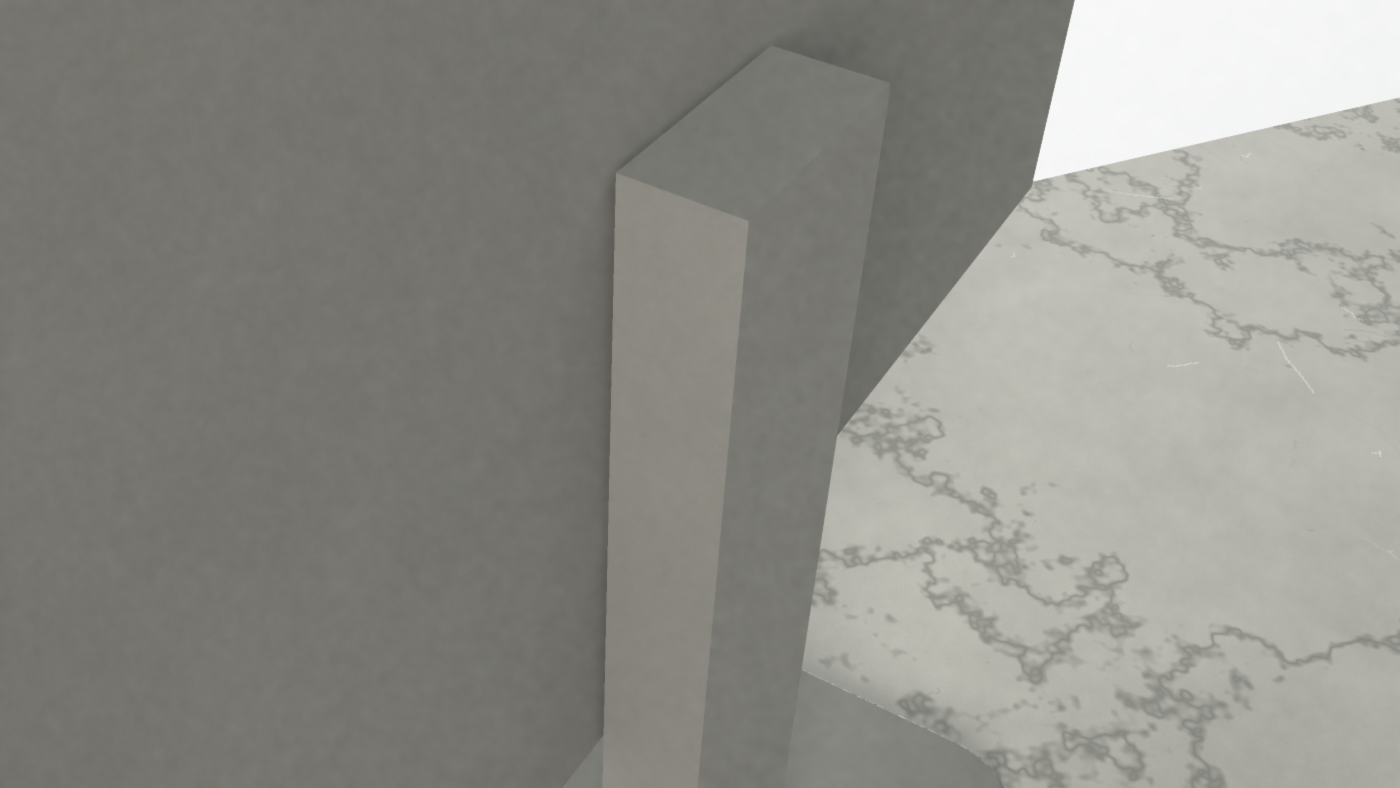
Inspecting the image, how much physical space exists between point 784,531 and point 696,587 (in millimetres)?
33

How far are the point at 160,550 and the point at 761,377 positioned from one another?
0.121m

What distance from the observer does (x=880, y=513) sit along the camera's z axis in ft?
1.941

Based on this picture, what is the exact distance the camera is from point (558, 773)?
333mm

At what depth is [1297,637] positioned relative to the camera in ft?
1.817

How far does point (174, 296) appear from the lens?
168mm

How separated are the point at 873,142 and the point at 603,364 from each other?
0.065 m

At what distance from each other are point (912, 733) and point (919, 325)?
0.136 metres

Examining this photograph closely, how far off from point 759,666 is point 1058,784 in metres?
0.196

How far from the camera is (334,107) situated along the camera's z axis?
181mm

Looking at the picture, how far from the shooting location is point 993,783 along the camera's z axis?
0.485 metres

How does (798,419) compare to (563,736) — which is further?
(563,736)

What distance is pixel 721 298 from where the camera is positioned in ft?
0.828

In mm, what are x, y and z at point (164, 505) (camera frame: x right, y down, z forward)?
(-64, 13, 180)

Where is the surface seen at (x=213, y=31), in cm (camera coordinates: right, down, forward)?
(-5.1, -3.8, 15.9)

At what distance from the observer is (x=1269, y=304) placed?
0.714 metres

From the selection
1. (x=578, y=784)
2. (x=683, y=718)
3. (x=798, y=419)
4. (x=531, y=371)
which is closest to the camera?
(x=531, y=371)

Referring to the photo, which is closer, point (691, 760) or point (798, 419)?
point (798, 419)

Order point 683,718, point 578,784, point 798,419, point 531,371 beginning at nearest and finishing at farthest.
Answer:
point 531,371 < point 798,419 < point 683,718 < point 578,784

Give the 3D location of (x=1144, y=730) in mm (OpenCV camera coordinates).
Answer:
(153, 115, 517)

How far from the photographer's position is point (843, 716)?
503mm

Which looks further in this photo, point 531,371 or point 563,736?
point 563,736

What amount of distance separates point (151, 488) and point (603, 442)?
0.121 meters
